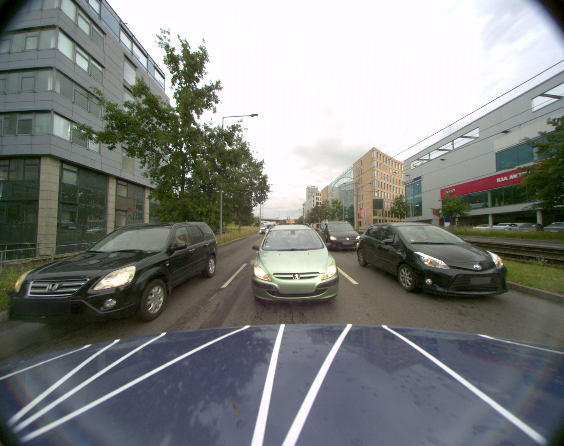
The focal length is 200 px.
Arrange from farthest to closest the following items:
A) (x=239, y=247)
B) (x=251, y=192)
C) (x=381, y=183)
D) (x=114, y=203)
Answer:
(x=381, y=183) → (x=251, y=192) → (x=114, y=203) → (x=239, y=247)

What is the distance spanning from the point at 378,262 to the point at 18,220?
30.5 m

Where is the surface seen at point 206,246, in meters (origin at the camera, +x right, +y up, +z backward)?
(-2.26, -0.63, -5.84)

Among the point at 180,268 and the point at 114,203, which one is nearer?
the point at 180,268

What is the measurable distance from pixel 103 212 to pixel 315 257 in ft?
79.2

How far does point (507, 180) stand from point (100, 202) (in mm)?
53229

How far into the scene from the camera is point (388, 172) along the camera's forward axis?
75648 millimetres

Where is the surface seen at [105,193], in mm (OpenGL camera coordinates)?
(-17786, 3216, -19800)

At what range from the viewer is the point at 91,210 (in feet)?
60.6

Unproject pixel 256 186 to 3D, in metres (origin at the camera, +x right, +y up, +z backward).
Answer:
(-3.95, 5.67, -29.35)

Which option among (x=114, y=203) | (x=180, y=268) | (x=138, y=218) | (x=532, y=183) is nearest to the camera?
(x=180, y=268)

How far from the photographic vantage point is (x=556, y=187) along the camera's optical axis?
1934 cm

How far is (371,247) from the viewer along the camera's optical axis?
238 inches

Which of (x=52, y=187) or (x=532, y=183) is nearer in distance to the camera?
(x=52, y=187)

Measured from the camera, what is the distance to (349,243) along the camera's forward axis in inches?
392

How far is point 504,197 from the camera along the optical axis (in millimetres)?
30824

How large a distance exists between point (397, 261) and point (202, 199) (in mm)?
11369

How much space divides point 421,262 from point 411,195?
40255 millimetres

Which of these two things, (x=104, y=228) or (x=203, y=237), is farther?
(x=104, y=228)

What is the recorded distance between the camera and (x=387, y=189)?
74.5 metres

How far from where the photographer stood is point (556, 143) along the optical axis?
17.8 m

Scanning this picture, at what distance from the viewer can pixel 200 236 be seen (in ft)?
18.4

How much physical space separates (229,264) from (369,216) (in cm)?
7283
